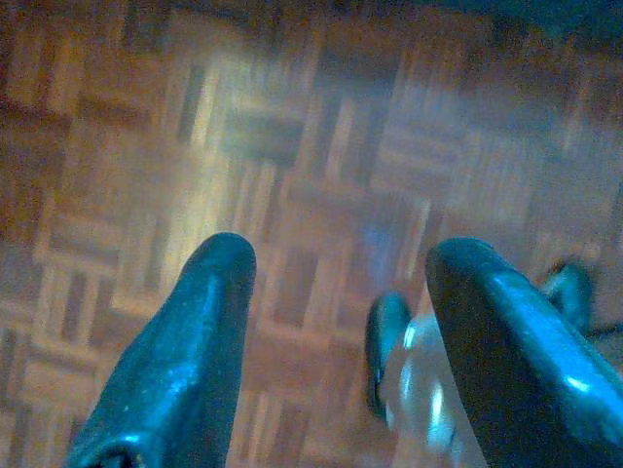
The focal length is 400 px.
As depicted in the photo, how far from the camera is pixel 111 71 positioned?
640 mm

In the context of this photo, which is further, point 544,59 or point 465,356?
point 544,59

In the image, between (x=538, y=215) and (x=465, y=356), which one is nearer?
(x=465, y=356)

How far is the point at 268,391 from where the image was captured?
0.66 metres

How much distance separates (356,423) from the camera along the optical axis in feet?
2.16

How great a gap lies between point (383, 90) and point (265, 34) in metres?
0.21

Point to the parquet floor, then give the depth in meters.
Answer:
(292,195), 0.644 meters

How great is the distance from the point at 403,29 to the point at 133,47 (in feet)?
1.42

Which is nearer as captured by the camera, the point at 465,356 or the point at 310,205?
the point at 465,356

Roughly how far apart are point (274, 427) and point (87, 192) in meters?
0.50

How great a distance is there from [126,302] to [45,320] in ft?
0.49

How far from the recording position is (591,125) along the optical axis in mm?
622

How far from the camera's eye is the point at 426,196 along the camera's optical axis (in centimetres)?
63.8

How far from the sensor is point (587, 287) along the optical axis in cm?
59.5

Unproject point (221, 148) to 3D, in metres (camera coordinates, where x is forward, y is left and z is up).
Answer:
(0.642, 0.141, 0.130)

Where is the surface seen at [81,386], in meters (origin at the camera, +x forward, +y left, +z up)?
(0.680, 0.391, -0.271)

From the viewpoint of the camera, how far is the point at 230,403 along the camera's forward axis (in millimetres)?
71

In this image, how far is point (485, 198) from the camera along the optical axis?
635mm
